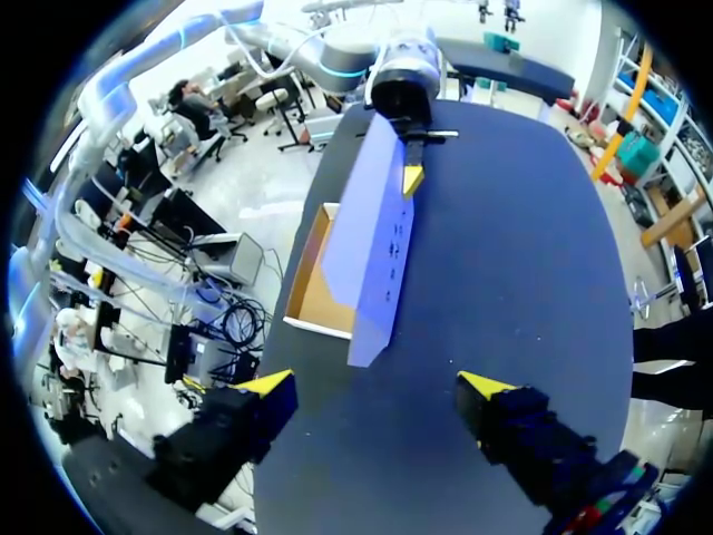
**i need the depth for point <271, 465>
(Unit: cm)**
26.6 centimetres

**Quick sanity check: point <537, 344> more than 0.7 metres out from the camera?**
No

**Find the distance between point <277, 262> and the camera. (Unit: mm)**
1193 millimetres

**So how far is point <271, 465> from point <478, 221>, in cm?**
53.7 centimetres

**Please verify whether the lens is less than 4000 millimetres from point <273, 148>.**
Yes

